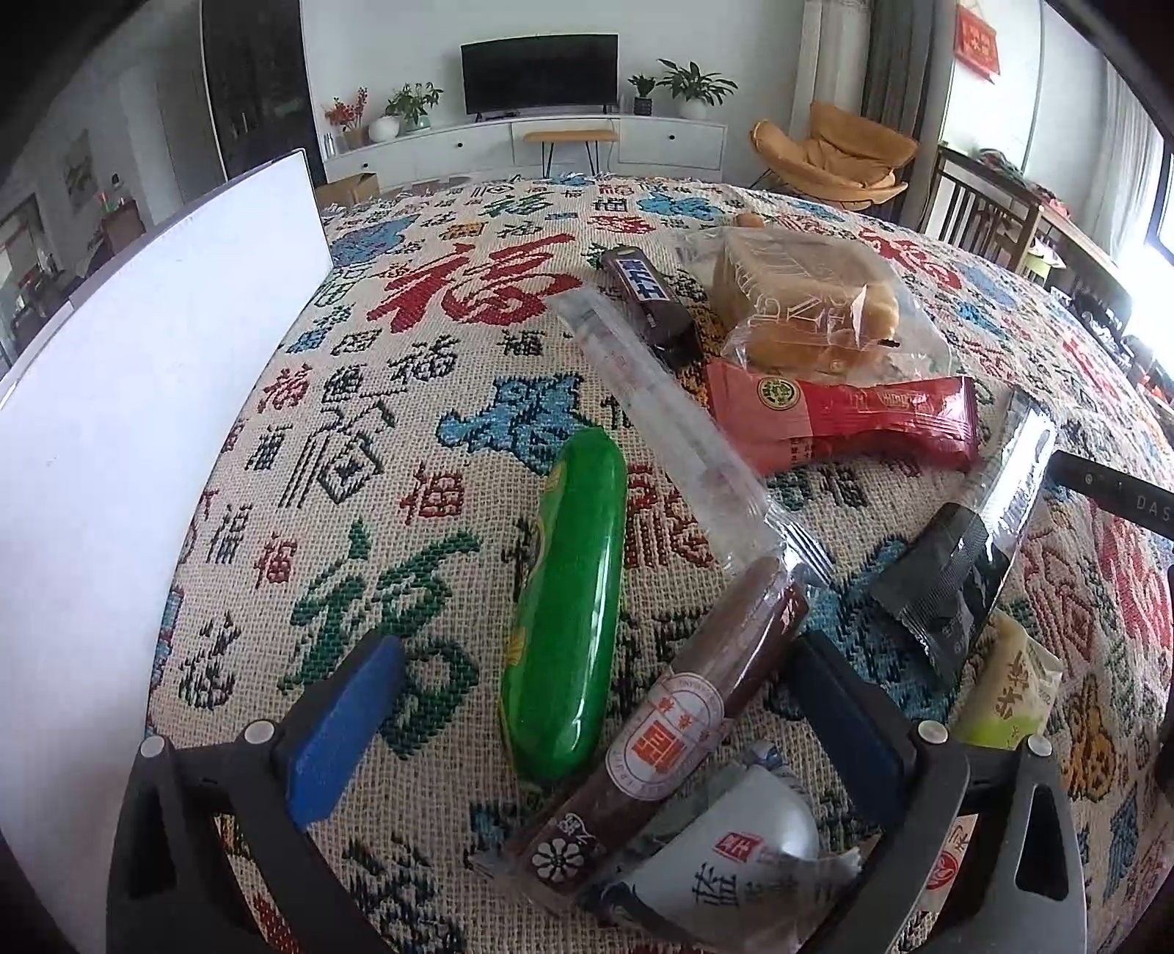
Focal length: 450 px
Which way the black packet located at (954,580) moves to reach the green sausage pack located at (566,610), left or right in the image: left.
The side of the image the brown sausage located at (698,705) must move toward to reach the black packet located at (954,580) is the right.
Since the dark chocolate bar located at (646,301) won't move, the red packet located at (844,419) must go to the left in the image to meet it.
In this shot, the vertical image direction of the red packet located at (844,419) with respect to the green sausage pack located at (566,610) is up.
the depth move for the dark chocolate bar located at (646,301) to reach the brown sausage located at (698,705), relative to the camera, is closer
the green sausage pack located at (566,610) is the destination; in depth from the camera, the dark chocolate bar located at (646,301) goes closer
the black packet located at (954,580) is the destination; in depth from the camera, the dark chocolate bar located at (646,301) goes closer
